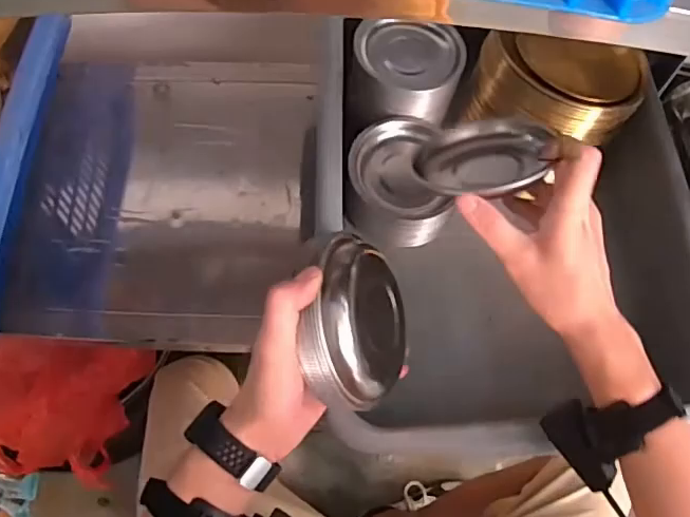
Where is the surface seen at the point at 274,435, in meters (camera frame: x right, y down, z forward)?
(-0.044, 0.109, 0.388)

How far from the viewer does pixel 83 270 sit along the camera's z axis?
710 millimetres

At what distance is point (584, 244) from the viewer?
0.409 metres

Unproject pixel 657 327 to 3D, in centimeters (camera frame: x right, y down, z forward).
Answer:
(31.6, 7.4, 60.6)

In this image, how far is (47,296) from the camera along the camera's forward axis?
26.36 inches

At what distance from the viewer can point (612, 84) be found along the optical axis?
605 mm

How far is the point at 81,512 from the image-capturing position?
0.977 metres

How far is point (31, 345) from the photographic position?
2.528 feet

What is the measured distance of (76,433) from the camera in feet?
2.644

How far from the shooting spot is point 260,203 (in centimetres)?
70.0

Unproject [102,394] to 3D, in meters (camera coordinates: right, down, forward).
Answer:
(-0.323, 0.182, 0.807)

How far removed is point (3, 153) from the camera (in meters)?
0.490
